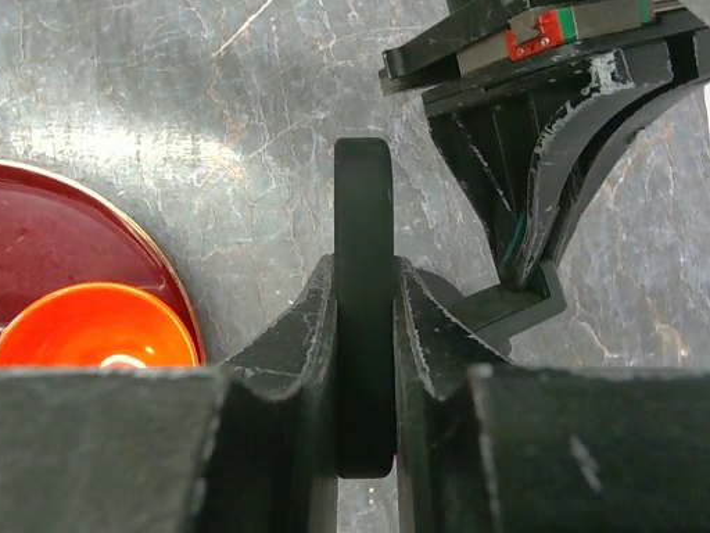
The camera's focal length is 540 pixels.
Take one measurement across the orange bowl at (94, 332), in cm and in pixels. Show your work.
Actual span ≈ 9.2 cm
Opposite edges: (7, 325), (183, 325)
Span in the image = 183 − 7 = 176 px
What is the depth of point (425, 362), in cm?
8.2
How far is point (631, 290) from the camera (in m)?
0.423
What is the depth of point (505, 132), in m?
0.187
